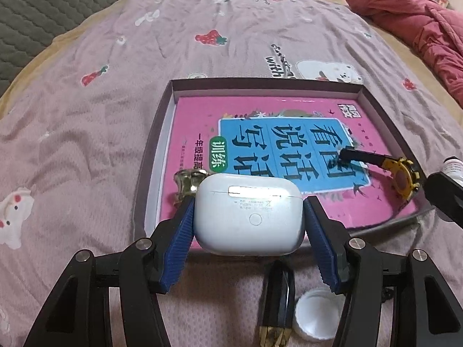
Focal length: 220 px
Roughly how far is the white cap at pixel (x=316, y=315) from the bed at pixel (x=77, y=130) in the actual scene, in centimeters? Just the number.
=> 33.9
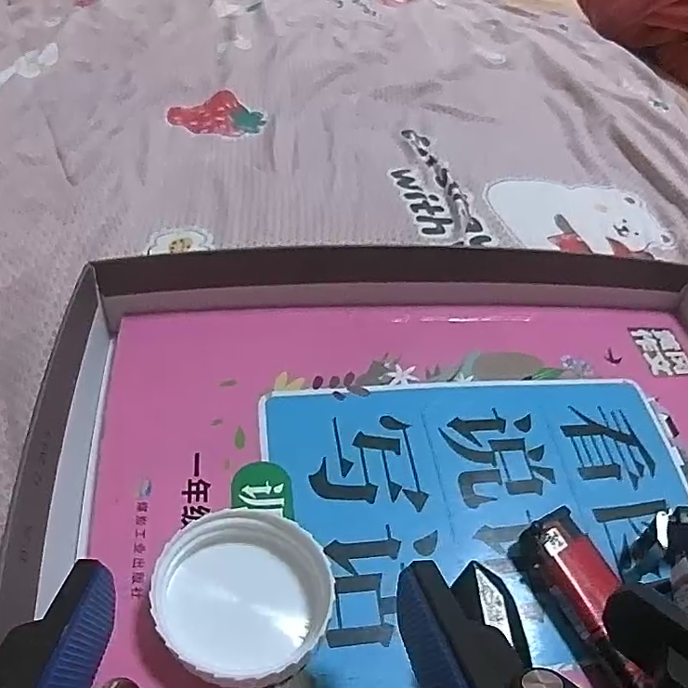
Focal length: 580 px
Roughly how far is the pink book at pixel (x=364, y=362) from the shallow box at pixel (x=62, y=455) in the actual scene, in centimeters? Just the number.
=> 12.0
